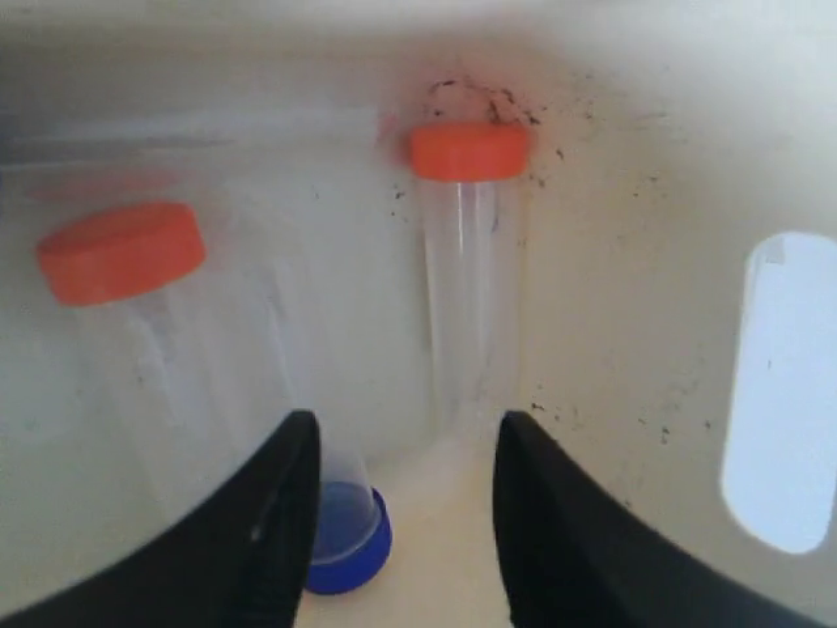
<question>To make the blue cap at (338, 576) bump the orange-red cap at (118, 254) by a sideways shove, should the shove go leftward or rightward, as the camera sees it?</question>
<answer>leftward</answer>
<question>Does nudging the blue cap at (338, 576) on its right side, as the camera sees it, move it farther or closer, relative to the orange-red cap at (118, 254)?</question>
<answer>closer</answer>
